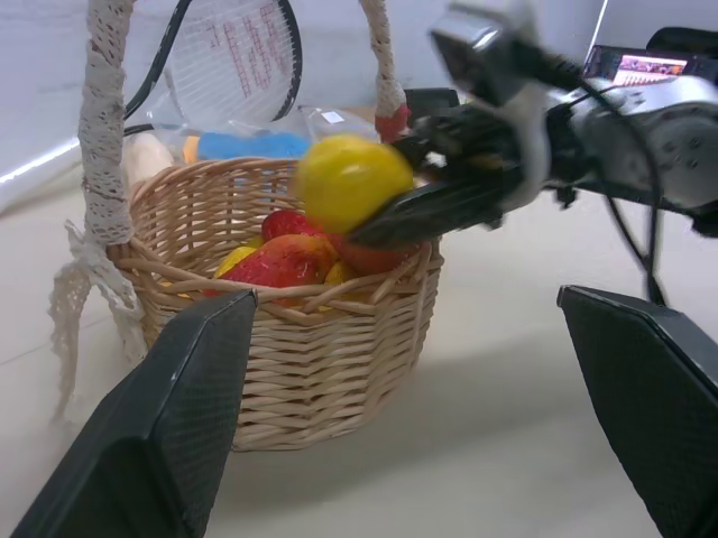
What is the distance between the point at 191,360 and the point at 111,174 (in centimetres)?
16.1

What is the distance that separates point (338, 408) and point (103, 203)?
0.149m

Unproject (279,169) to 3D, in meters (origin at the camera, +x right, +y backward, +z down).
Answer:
(-0.061, -0.349, -0.080)

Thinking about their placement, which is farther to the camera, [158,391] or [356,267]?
[356,267]

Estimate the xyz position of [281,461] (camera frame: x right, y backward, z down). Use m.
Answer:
(-0.040, -0.232, 0.100)

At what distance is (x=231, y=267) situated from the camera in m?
0.263

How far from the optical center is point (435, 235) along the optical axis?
0.209m

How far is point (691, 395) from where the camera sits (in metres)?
0.062

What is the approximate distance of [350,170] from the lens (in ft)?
0.640

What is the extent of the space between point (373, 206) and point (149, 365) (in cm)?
14.9

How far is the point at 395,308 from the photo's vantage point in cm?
21.1

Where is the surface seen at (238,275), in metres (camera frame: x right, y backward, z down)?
(-0.062, -0.232, 0.002)

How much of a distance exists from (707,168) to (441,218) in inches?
6.16

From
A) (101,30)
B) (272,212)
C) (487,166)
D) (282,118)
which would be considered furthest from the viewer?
(282,118)

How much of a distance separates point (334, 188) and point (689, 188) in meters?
0.200

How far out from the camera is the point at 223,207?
33.4 centimetres

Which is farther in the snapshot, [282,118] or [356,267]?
[282,118]

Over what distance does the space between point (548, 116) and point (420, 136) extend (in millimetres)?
66

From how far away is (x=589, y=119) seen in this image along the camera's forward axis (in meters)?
0.230

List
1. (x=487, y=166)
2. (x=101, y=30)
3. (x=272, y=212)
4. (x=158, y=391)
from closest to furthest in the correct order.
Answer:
(x=158, y=391) → (x=101, y=30) → (x=487, y=166) → (x=272, y=212)

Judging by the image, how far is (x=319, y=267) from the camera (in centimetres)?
25.2

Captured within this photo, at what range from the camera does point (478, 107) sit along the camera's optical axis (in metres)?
0.224

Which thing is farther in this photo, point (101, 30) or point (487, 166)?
point (487, 166)
